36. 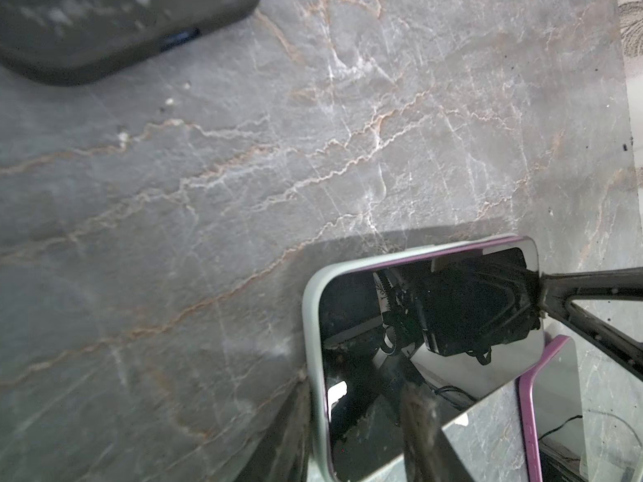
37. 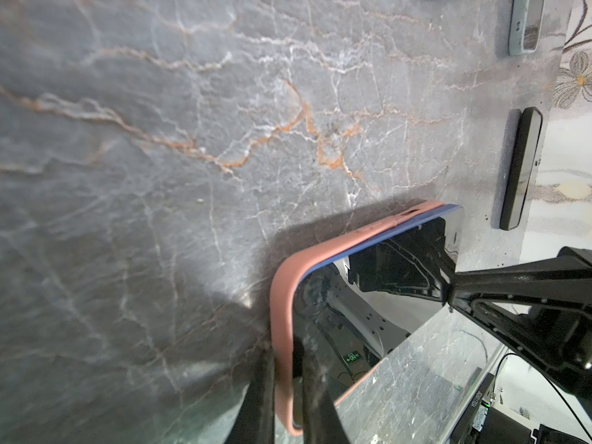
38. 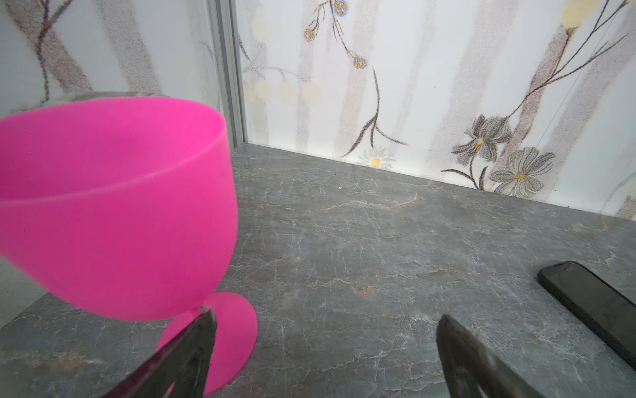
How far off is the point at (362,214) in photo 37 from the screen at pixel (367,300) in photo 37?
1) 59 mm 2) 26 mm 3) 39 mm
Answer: 3
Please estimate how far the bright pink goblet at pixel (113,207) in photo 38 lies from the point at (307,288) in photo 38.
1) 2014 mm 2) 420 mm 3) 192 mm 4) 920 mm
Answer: 3
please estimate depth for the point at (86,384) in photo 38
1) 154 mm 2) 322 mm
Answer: 1
